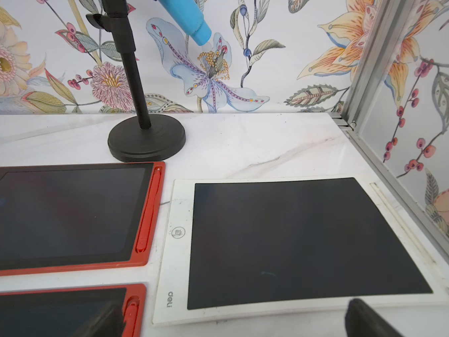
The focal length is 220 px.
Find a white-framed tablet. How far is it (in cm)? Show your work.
Location: (283, 244)
Edge pixels: (163, 252), (413, 234)
Apparent size = √((413 − 163)² + (252 − 234)²) = 251 px
True size ≈ 25.5 cm
Distance from the camera = focal length × true size ÷ apparent size = 220 × 25.5 ÷ 251 = 22.4 cm
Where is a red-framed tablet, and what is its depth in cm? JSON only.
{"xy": [50, 218], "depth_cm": 23.2}
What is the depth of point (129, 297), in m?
0.179
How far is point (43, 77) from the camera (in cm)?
40.1
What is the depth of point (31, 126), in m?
0.365
